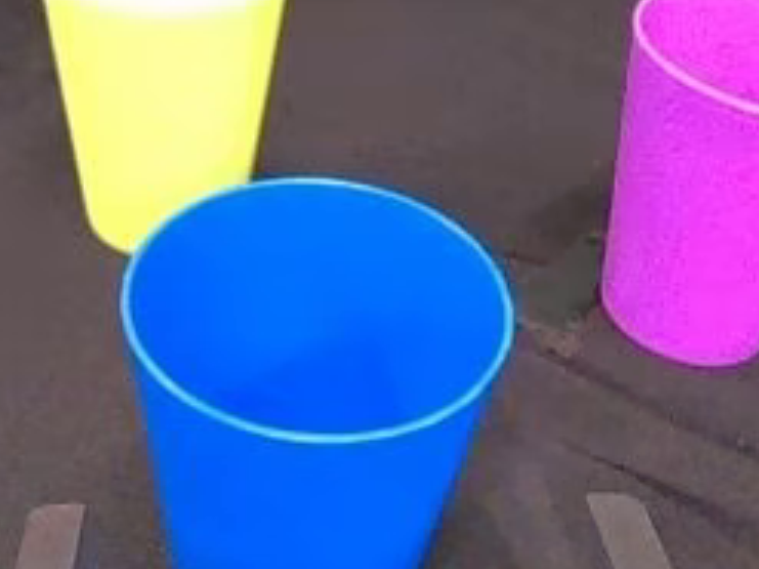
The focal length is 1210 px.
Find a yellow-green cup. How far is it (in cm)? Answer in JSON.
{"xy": [161, 63], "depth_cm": 28.2}
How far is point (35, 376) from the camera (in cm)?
29.2
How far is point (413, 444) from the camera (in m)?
0.175
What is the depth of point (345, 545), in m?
0.191
